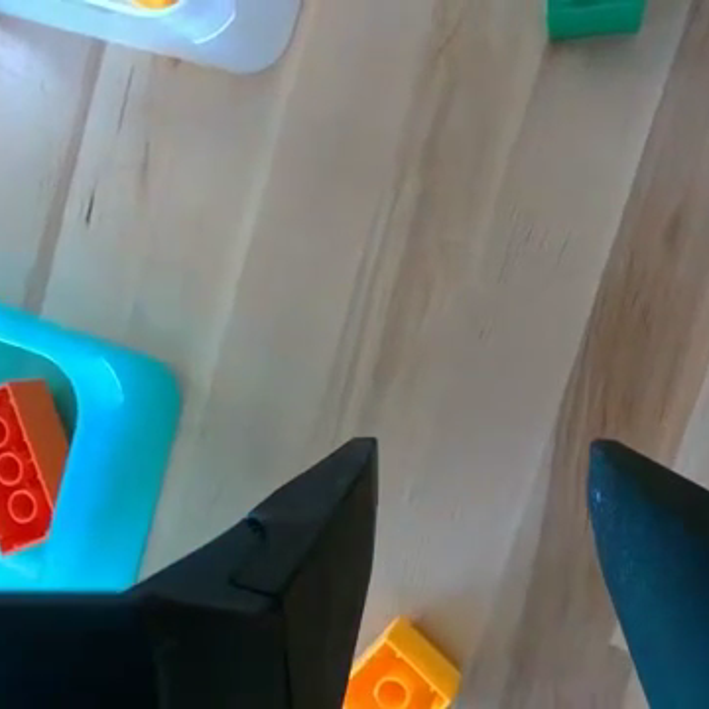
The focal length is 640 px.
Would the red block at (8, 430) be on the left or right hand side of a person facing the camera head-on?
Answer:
right
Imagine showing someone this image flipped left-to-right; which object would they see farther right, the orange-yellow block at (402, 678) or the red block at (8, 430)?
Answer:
the red block
